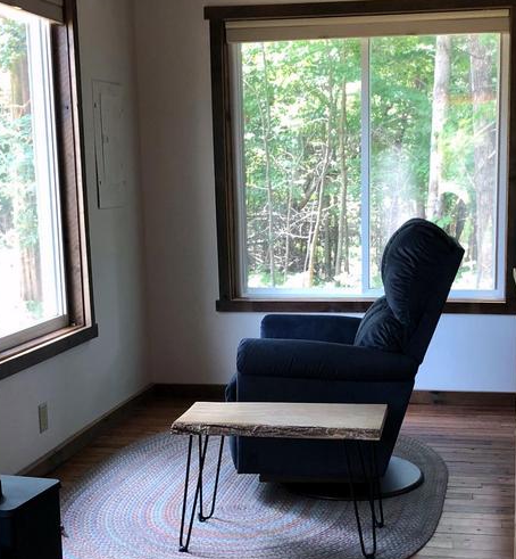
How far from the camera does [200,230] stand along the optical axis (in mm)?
5479

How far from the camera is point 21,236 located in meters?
4.24

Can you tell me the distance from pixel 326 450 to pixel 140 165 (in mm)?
2392

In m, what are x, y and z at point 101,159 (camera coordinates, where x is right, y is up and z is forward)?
(-0.78, 0.59, 4.86)

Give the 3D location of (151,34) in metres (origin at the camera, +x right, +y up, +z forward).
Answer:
(-0.59, 1.34, 5.42)

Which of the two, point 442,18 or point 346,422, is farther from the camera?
point 442,18

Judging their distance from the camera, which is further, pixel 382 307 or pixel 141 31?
pixel 141 31

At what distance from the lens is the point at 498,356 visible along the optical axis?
207 inches

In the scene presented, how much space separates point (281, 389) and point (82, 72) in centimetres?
194

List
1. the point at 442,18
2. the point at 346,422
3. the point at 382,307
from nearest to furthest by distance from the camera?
1. the point at 346,422
2. the point at 382,307
3. the point at 442,18

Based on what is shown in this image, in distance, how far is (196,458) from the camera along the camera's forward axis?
4.37 metres

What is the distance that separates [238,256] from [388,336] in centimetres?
201

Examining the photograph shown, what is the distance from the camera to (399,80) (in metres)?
5.20

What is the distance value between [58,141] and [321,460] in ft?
6.40

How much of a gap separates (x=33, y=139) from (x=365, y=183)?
1844 mm

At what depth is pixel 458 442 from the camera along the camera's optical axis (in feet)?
15.1

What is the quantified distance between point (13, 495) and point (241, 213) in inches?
121

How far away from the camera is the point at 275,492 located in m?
3.89

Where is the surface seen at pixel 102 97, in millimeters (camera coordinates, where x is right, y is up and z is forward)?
(-775, 906, 4895)

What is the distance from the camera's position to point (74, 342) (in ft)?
14.6

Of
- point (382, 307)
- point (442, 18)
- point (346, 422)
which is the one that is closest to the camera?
point (346, 422)

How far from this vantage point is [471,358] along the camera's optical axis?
5.28 meters

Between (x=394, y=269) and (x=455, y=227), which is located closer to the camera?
(x=394, y=269)
